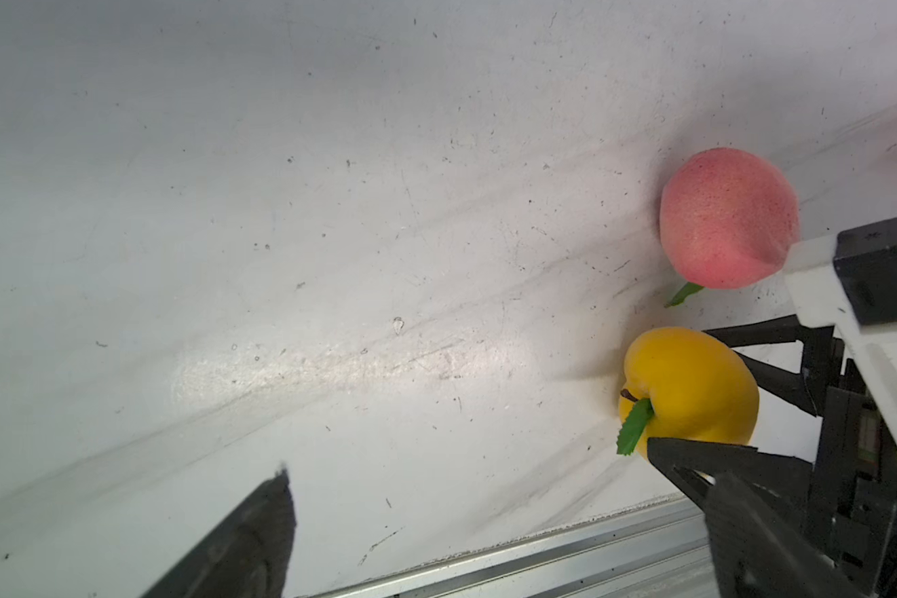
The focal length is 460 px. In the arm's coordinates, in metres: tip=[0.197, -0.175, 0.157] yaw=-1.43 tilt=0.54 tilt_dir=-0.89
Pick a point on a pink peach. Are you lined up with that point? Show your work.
Pink peach: at (725, 232)
Spot straight below the gripper: (354, 293)
Gap right in the picture ≈ 0.181 m
Gap up in the picture ≈ 0.023 m
Picture right, in the arm's axes = (cos(yaw), sin(yaw)) = (cos(-1.43), sin(-1.43)) = (0.140, -0.990)
Picture up, in the arm's axes = (-sin(yaw), cos(yaw)) = (0.990, 0.140)
Move = gap right * picture right + gap up * picture up = 0.181 * (0.140, -0.990) + 0.023 * (0.990, 0.140) = (0.048, -0.176) m
Target = tip + move = (0.197, -0.175) + (0.048, -0.176) = (0.245, -0.351) m
Distance to move = sqrt(0.048^2 + (-0.176)^2) = 0.182 m
Lined up (within 0.02 m)? 0.182 >= 0.02, so no
